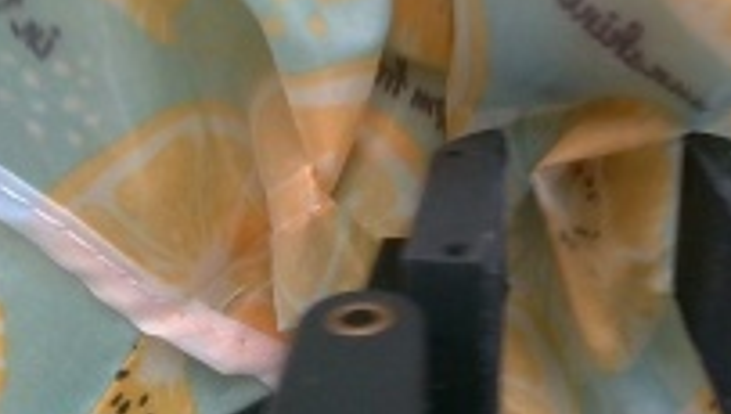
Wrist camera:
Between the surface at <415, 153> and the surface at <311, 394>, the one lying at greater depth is the surface at <415, 153>.
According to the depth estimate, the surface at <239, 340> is 117 millimeters from the camera.
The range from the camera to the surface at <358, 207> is 108 millimeters.
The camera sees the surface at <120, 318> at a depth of 125 millimeters.
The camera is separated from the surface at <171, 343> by 126 millimeters.
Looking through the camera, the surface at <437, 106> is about 108 millimeters away.
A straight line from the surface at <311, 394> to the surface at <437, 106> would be 54 millimeters long.
